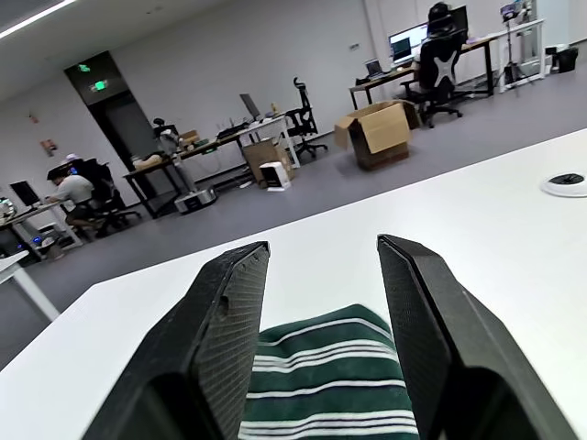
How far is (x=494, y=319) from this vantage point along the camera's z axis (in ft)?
0.188

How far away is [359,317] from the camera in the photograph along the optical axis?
24.7 centimetres

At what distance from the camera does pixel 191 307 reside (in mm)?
62

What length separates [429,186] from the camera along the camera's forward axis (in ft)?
1.434

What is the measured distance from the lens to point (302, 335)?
0.818 feet

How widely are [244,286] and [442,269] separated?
0.051m

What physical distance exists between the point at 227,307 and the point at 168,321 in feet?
0.042

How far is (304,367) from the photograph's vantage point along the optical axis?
8.75 inches

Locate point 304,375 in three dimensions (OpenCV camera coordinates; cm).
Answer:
(0.1, 10.9, 21.7)

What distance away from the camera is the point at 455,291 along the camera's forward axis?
6.1 cm

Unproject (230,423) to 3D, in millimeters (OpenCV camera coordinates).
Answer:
(-17, 43, 64)

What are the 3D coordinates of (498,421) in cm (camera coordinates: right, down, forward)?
(3.4, 3.3, 4.9)

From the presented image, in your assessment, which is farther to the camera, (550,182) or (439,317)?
(550,182)

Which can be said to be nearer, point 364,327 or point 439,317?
point 439,317

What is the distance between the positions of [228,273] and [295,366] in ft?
0.600

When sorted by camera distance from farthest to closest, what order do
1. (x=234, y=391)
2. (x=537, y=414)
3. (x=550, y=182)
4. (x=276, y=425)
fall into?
1. (x=550, y=182)
2. (x=276, y=425)
3. (x=234, y=391)
4. (x=537, y=414)

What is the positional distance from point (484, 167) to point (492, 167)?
0.010 metres

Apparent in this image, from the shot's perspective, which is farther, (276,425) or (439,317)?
(276,425)

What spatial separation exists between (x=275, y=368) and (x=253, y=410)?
0.110 ft

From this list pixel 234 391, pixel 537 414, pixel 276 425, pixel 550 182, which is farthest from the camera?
pixel 550 182

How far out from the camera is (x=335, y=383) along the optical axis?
0.204 meters

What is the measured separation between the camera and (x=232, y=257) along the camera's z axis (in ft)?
0.257
